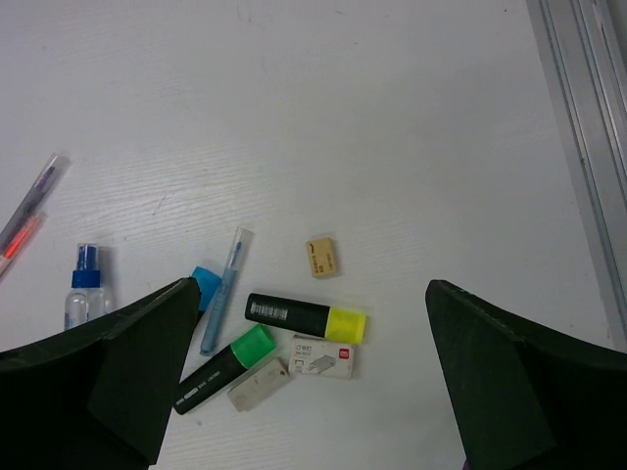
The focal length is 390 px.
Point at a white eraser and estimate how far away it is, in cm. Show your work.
Position in the image: (323, 357)
Edges: (291, 354), (351, 361)
Size in the image = sqrt((351 - 291)^2 + (361 - 354)^2) = 60 px
Physical size: about 5.1 cm
Distance from the camera = focal length * physical size / size in the image = 390 * 5.1 / 60 = 33.1 cm
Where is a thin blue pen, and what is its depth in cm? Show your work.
Position in the image: (242, 237)
Edges: (203, 355), (245, 229)
Size in the image = sqrt((245 - 203)^2 + (355 - 229)^2) = 133 px
Physical size: about 11.8 cm
Distance from the camera = focal length * physical size / size in the image = 390 * 11.8 / 133 = 34.6 cm
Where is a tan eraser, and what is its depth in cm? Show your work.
Position in the image: (320, 254)
Edges: (318, 239), (325, 275)
Size in the image = sqrt((325 - 318)^2 + (275 - 239)^2) = 37 px
Physical size: about 3.3 cm
Distance from the camera = focal length * physical size / size in the image = 390 * 3.3 / 37 = 34.8 cm
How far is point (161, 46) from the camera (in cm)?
38.1
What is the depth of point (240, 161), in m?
0.36
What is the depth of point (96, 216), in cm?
36.6
